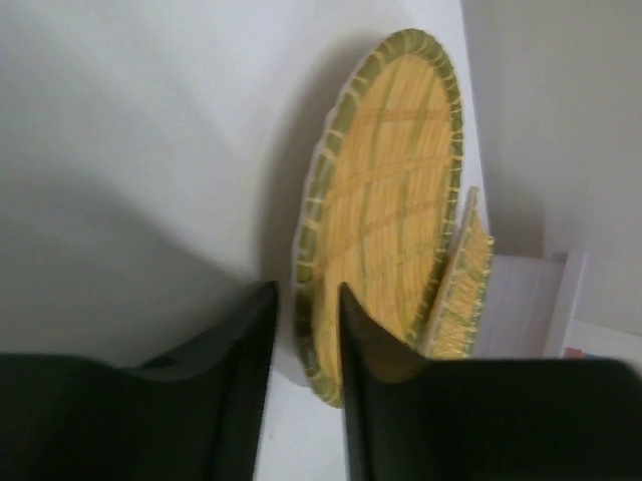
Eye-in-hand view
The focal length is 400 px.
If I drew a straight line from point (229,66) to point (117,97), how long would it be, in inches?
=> approx. 1.4in
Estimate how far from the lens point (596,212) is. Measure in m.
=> approx. 0.452m
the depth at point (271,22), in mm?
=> approx. 121mm
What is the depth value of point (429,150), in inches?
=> approx. 8.9in
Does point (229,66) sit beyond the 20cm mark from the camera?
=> no
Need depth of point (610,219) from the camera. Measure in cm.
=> approx. 45.3cm
